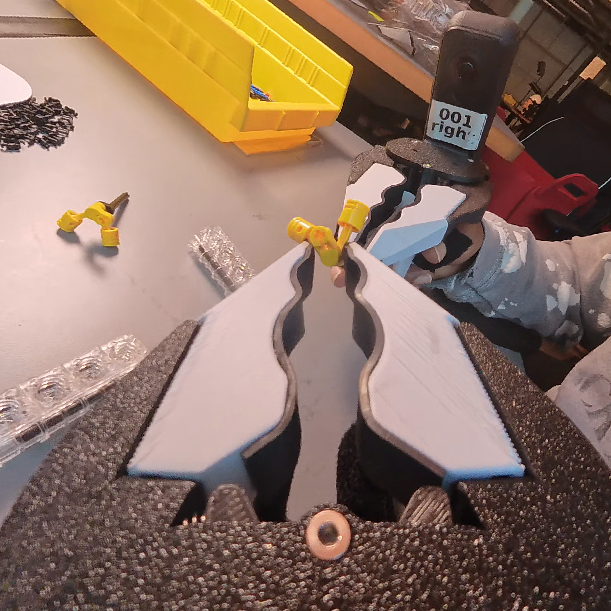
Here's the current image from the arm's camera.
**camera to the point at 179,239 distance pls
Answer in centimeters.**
approx. 28.5 cm

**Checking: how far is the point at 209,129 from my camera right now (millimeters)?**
approx. 405 mm

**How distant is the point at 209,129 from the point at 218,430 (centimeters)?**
approx. 39.9 cm

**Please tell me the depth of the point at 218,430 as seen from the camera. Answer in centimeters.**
approx. 7.3 cm

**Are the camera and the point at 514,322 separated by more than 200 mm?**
yep

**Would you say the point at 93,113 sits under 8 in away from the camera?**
nope

